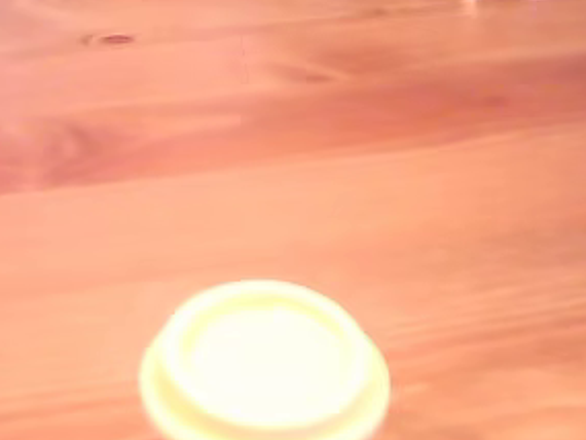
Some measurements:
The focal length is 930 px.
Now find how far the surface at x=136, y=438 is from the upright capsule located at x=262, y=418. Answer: That's roughly 7.0 centimeters.
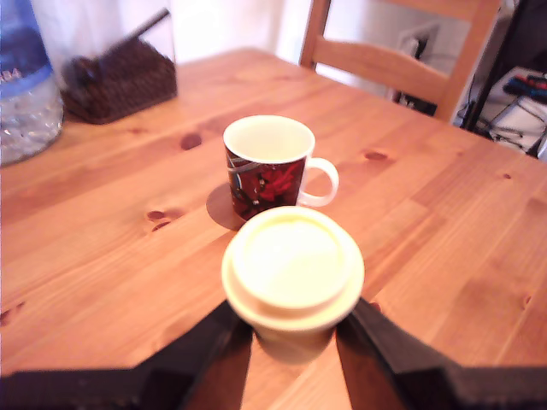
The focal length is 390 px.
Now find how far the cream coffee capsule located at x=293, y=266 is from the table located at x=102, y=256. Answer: That's roughly 29.4 centimeters.
